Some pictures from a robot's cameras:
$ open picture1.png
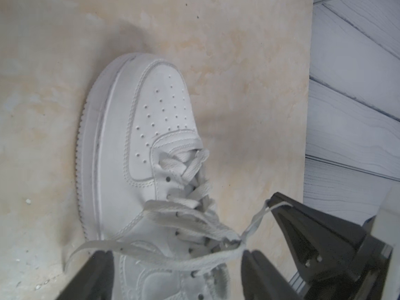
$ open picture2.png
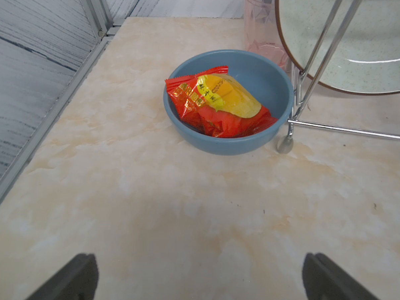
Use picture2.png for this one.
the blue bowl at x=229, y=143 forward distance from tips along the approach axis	0.089 m.
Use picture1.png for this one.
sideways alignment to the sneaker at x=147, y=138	Left 0.018 m.
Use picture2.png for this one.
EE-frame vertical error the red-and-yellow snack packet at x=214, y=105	Up 0.020 m.
